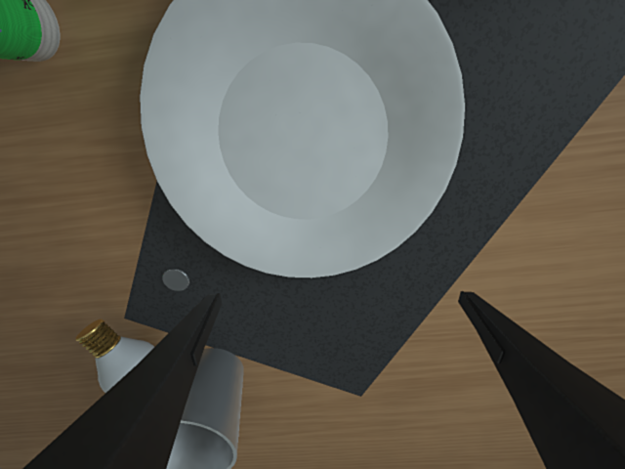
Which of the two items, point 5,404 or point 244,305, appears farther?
point 5,404

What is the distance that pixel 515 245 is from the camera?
10.54 inches

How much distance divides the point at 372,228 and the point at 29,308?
352mm

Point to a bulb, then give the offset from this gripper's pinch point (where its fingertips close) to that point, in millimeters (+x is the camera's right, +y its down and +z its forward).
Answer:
(111,352), offset (-199, 84, 158)

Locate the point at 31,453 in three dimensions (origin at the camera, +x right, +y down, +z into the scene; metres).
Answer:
(-0.394, 0.308, 0.425)

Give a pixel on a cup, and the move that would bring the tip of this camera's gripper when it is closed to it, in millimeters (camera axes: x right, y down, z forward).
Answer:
(212, 413), offset (-97, 127, 134)

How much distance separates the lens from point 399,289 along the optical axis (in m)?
0.290

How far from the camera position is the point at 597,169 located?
237 millimetres

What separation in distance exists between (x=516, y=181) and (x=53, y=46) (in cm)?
34.8

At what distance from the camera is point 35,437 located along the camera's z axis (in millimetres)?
407

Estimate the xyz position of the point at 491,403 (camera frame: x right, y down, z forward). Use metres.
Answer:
(0.214, 0.201, 0.362)

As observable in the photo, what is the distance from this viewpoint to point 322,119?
0.220m

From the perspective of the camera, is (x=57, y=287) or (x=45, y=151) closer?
(x=45, y=151)

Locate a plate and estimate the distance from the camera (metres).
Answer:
(303, 126), 0.222 metres

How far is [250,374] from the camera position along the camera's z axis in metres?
0.346

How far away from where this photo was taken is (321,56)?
20.2 cm

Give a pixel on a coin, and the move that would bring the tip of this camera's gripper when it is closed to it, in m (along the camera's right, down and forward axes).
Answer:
(176, 279), offset (-0.140, 0.017, 0.162)

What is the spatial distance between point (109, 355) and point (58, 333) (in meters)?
0.092

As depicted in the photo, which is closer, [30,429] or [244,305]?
[244,305]

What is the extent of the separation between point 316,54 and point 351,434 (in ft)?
1.403

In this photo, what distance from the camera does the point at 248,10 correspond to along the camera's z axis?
0.185 meters
